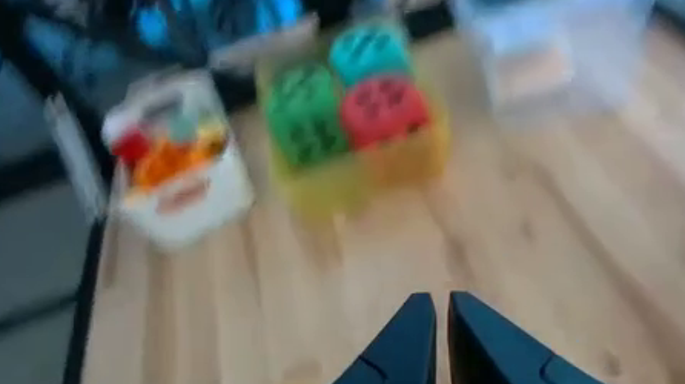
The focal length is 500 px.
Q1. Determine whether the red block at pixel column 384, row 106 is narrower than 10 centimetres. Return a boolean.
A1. true

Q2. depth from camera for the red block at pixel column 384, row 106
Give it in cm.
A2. 49.1 centimetres

